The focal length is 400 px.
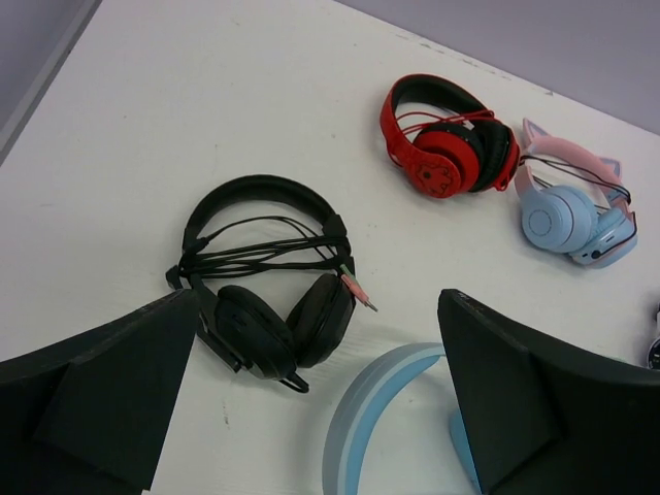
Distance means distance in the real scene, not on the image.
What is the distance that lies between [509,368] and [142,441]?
0.317 ft

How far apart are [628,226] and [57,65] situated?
679mm

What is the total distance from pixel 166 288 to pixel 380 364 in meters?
0.209

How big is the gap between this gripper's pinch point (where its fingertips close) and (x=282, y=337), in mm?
188

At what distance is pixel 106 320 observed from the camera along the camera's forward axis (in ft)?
1.161

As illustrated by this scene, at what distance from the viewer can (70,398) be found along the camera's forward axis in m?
0.080

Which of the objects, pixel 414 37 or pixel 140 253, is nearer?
pixel 140 253

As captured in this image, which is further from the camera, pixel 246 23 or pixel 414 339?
pixel 246 23

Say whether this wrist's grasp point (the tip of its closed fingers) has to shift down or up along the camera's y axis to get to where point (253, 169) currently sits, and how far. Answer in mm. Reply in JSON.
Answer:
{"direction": "up", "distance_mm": 108}

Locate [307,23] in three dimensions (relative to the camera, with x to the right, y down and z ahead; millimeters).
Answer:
(-35, -317, 552)

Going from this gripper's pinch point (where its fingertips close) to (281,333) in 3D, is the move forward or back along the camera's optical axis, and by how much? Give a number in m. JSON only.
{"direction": "forward", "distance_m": 0.177}

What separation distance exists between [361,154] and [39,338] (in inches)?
14.94

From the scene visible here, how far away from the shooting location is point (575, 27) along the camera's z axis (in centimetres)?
57.0

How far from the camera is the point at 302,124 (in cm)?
48.9

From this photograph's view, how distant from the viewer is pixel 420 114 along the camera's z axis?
542 millimetres

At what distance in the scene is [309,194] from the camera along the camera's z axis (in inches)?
16.49

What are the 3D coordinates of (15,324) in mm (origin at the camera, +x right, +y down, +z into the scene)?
(-265, 60, 333)

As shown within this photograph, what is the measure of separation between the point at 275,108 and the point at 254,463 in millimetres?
383

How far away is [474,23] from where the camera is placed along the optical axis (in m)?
0.588

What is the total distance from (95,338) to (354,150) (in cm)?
43.6

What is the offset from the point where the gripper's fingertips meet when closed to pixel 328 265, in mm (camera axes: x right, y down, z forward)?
(1, -3, 257)

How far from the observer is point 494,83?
624 mm

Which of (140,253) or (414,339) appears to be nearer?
(140,253)

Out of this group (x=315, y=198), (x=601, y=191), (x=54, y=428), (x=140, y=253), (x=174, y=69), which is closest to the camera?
(x=54, y=428)

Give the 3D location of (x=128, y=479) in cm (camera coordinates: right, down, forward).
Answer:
(-5.2, 5.7, 10.1)

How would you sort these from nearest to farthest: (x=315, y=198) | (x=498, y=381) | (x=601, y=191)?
(x=498, y=381) → (x=315, y=198) → (x=601, y=191)

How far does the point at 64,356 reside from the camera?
0.085 m
